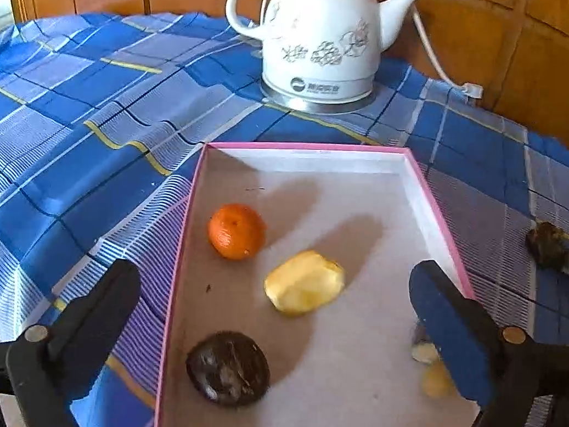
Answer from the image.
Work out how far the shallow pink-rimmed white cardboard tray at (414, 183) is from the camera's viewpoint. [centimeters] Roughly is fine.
It's about 28 cm away.
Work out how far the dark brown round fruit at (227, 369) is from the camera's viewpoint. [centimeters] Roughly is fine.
It's about 15 cm away.
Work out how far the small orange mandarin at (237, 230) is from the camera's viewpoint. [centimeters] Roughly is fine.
It's about 22 cm away.
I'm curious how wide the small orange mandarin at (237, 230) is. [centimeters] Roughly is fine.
My estimate is 4 cm.
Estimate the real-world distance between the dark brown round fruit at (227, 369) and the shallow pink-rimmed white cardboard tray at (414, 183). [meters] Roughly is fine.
Around 0.21 m, point to point.
